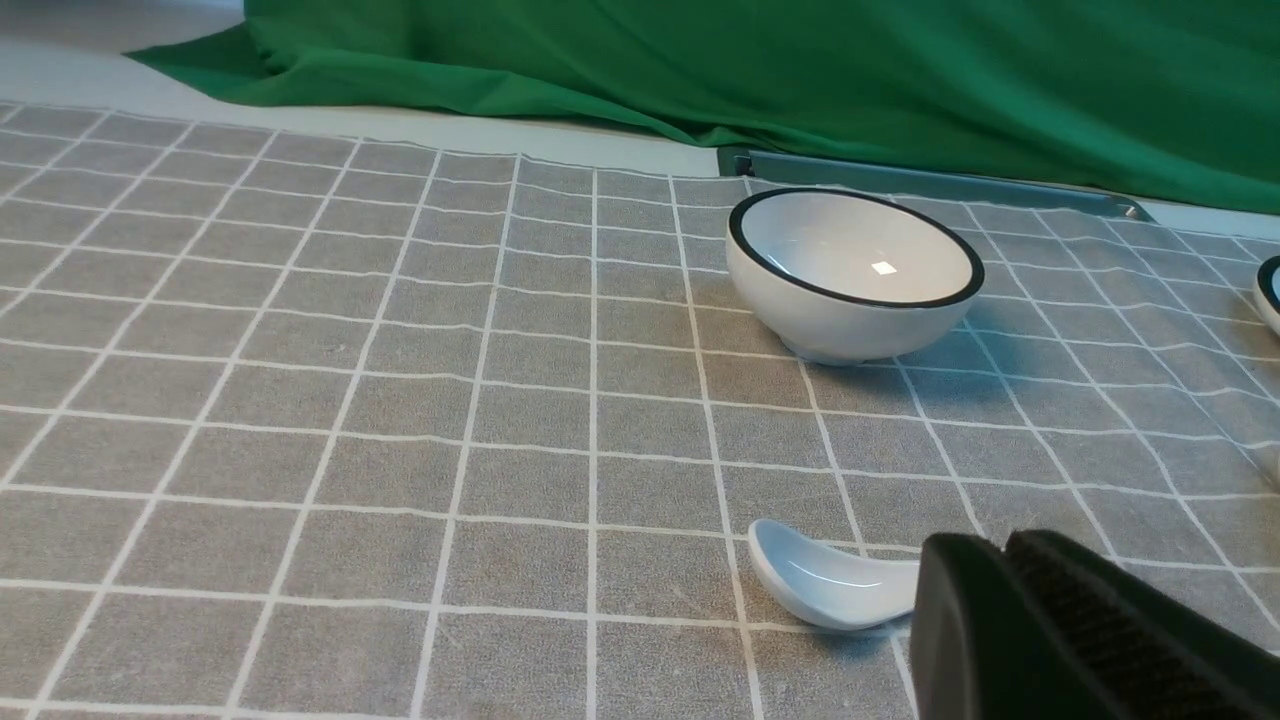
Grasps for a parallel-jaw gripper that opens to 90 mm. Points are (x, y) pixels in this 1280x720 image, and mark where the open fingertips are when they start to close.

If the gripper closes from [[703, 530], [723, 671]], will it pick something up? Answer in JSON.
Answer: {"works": false, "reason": "slips"}

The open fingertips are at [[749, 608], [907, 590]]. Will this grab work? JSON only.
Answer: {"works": false, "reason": "too_narrow"}

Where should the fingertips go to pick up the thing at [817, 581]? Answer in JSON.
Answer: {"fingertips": [[799, 519], [829, 697]]}

